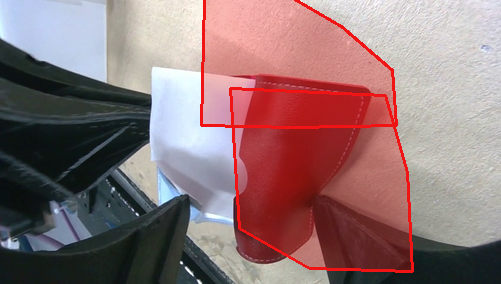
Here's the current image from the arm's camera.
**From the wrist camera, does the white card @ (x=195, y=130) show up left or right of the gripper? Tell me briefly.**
Confirmed: left.

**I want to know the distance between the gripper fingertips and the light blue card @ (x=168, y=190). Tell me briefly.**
5.2 cm, roughly.

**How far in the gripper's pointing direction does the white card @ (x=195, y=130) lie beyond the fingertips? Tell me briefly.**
It's 2.4 cm.

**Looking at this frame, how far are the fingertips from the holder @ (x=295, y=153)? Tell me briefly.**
About 4.6 cm straight-line.

